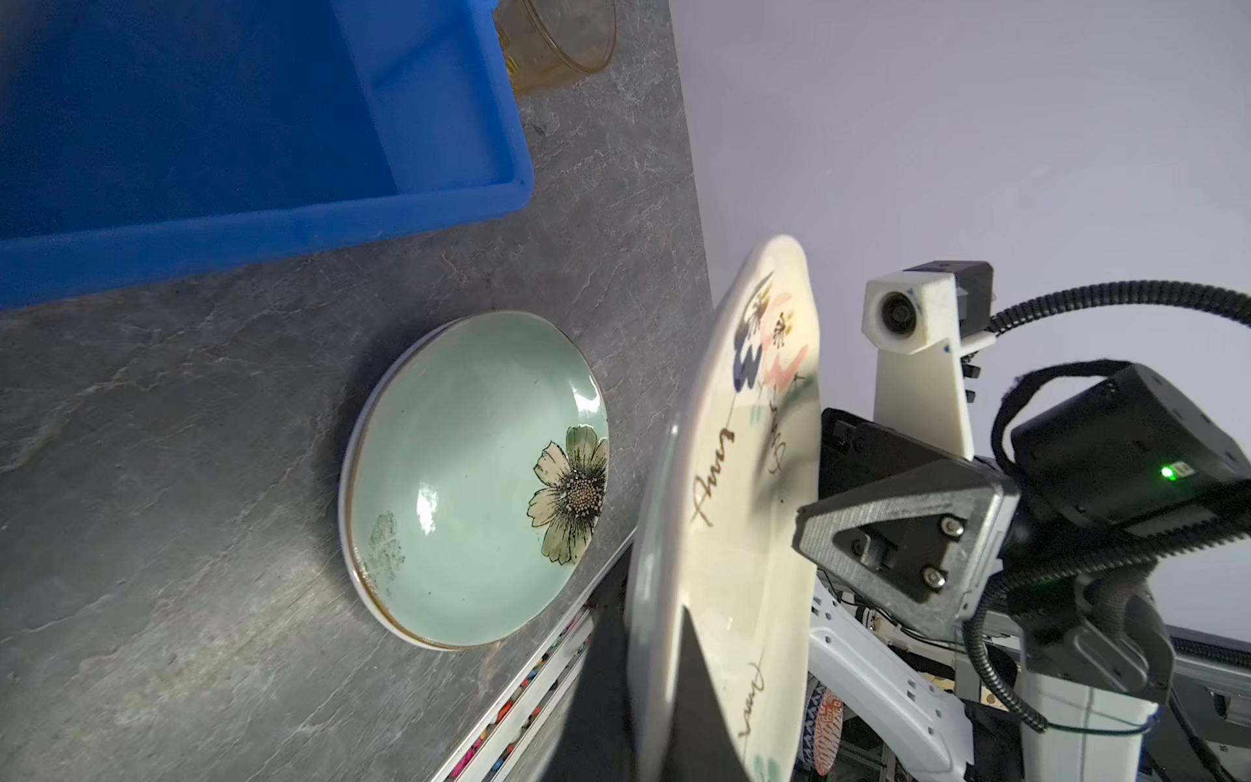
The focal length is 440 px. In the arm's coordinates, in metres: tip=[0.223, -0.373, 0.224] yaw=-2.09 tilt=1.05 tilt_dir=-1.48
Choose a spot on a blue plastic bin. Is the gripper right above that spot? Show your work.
Blue plastic bin: pixel (219, 134)
Where the gripper would land: (272, 512)
Offset right in the image ≈ -0.027 m
Offset up in the image ≈ 0.156 m
Image right, in the arm's axes = (cos(yaw), sin(yaw)) = (cos(-2.09), sin(-2.09)) = (-0.496, -0.868)
Image up, in the arm's axes = (-sin(yaw), cos(yaw)) = (0.868, -0.496)
Move = offset right × image right + offset up × image up = -0.027 × (-0.496, -0.868) + 0.156 × (0.868, -0.496) = (0.149, -0.054) m
Goal = tip + move = (0.223, -0.373) + (0.149, -0.054) = (0.372, -0.427) m
Distance to move = √(0.149² + (-0.054)²) = 0.158 m
Lined up (within 0.02 m)? 0.158 ≥ 0.02, so no
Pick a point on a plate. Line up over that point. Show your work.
Plate: pixel (475, 463)
Where the gripper would land: (272, 512)
Offset right in the image ≈ 0.096 m
Offset up in the image ≈ 0.015 m
Image right, in the arm's axes = (cos(yaw), sin(yaw)) = (cos(-2.09), sin(-2.09)) = (-0.496, -0.868)
Image up, in the arm's axes = (-sin(yaw), cos(yaw)) = (0.868, -0.496)
Move = offset right × image right + offset up × image up = 0.096 × (-0.496, -0.868) + 0.015 × (0.868, -0.496) = (-0.035, -0.091) m
Goal = tip + move = (0.223, -0.373) + (-0.035, -0.091) = (0.188, -0.464) m
Distance to move = √((-0.035)² + (-0.091)²) = 0.097 m
Already lined up (within 0.02 m)? 0.097 ≥ 0.02, so no
